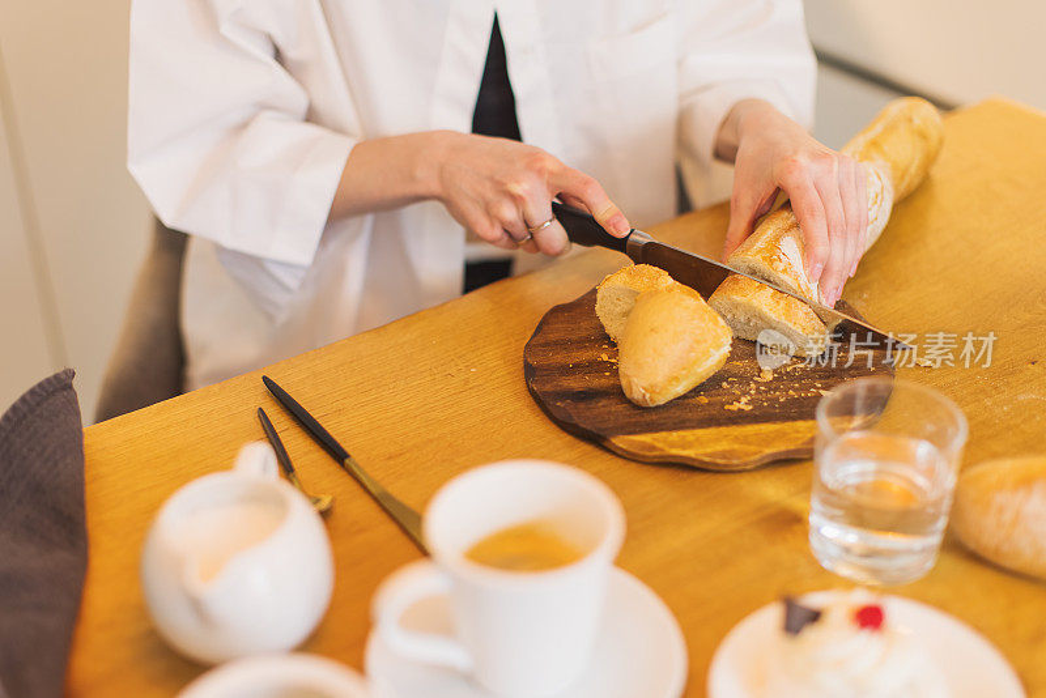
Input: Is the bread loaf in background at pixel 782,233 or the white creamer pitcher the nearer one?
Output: The white creamer pitcher
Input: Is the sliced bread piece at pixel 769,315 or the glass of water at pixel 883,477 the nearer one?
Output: The glass of water
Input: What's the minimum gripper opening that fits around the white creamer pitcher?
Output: Around 9.4 cm
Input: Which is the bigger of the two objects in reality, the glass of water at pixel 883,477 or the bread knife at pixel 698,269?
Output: The bread knife
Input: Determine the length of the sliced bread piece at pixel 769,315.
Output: Around 8.0 cm
